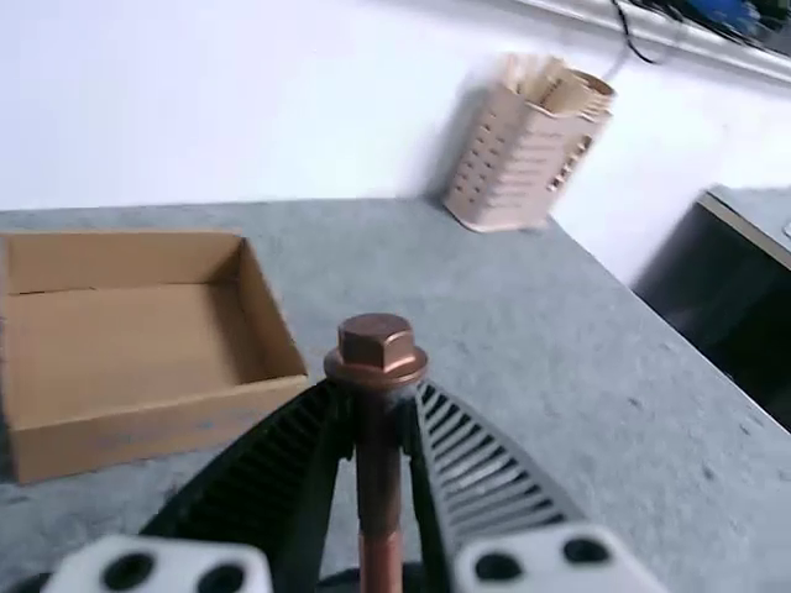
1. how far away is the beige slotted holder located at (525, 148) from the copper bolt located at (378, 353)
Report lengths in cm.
roughly 57.5 centimeters
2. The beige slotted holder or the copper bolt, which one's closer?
the copper bolt
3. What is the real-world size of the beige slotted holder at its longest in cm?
roughly 21.8 centimeters
